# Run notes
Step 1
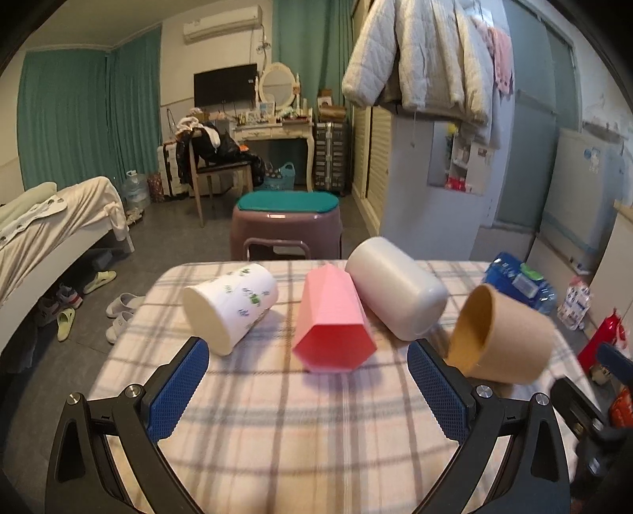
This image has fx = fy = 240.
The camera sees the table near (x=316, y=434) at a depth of 0.154 meters.
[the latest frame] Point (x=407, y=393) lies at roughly 0.178 meters from the camera.
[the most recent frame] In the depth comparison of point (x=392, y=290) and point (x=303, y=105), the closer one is point (x=392, y=290).
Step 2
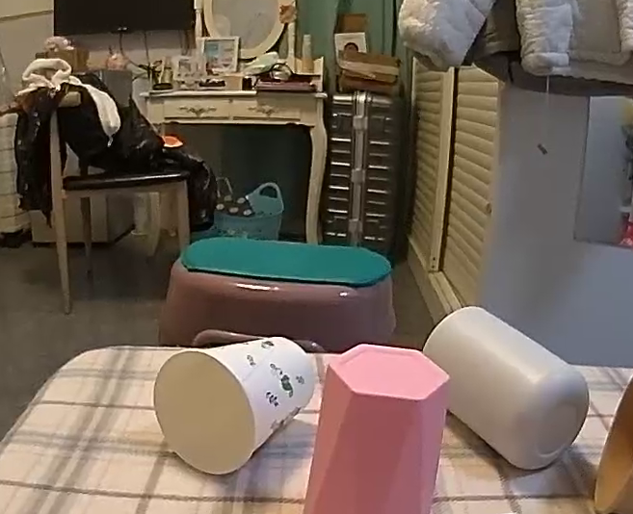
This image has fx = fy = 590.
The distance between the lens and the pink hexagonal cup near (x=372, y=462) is 0.231 meters.
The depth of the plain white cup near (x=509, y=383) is 0.330 meters.
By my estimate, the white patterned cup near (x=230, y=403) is 0.299 meters from the camera.
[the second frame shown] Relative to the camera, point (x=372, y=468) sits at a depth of 0.232 meters.
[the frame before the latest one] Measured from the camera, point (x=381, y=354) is 0.216 meters away.
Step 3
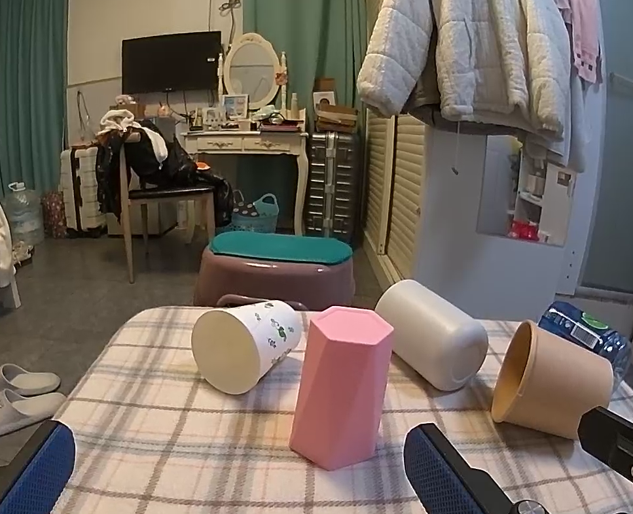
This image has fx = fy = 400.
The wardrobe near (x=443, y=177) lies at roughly 1.237 meters from the camera.
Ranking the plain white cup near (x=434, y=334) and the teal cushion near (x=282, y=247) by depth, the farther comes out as the teal cushion.
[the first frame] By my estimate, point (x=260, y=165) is 1.576 meters from the camera.
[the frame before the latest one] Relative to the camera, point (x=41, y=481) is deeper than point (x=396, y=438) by 0.060 meters.
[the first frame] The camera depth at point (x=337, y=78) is 1.926 meters.
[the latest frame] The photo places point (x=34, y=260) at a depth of 2.043 meters.
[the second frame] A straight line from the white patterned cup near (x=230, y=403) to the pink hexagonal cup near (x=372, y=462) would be 0.097 meters long.
